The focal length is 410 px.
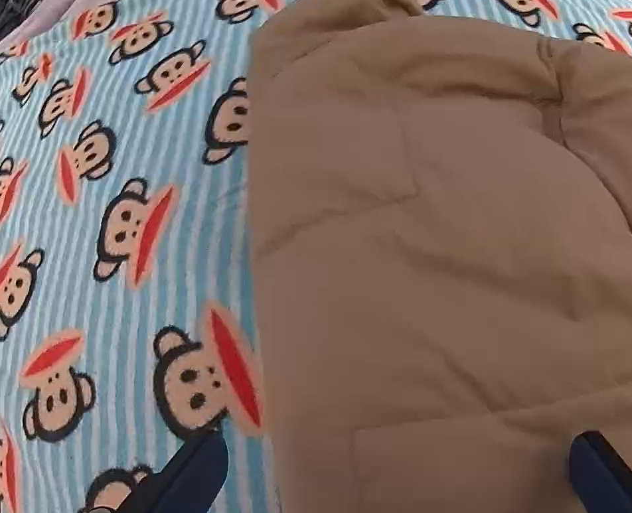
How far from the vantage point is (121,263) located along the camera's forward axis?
0.27 m

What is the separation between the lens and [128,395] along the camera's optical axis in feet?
0.76

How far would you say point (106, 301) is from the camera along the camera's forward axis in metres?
0.26

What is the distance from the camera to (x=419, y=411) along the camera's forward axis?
111 millimetres

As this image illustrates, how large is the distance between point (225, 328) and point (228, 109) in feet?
0.60

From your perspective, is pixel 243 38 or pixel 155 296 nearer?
pixel 155 296

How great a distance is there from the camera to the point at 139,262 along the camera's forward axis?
10.63 inches

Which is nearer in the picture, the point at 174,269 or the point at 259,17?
the point at 174,269

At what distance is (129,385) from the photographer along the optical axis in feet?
0.77

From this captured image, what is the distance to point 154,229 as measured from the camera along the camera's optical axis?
279mm

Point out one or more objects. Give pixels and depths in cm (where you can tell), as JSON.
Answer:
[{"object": "blue striped monkey-print blanket", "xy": [80, 233], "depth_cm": 28.9}, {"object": "tan padded garment", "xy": [478, 272]}]

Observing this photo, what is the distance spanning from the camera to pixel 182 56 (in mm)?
361

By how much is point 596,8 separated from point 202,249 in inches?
20.75

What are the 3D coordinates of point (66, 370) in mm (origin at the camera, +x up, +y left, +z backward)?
(-74, 185, -245)

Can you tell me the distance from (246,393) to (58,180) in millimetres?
270

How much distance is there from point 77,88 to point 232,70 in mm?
199

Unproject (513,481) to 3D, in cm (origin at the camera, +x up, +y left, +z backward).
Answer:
(-6.6, -5.6, -9.5)
